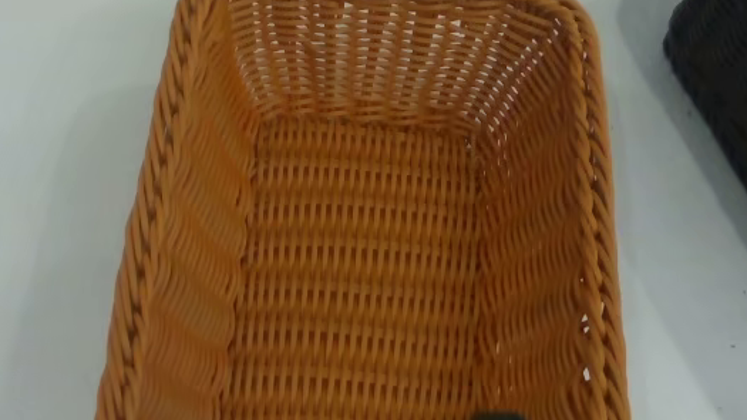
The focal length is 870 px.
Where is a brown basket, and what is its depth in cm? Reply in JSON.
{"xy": [364, 288], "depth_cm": 43.3}
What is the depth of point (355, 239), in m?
0.45
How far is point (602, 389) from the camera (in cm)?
34.2
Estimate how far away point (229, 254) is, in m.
0.43
